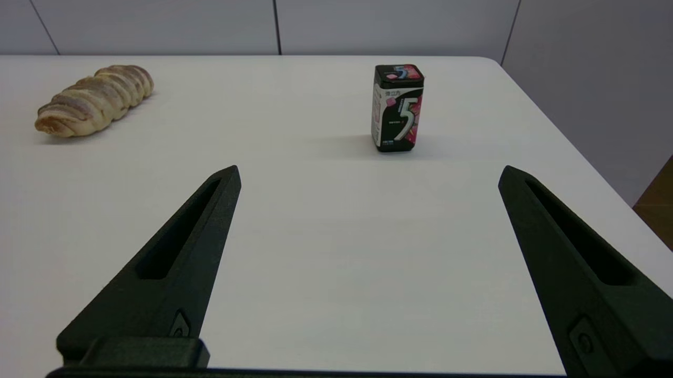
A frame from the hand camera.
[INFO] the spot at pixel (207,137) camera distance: 39.5 cm
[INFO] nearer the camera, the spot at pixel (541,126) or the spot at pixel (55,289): The spot at pixel (55,289)
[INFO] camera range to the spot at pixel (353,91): 49.4 cm
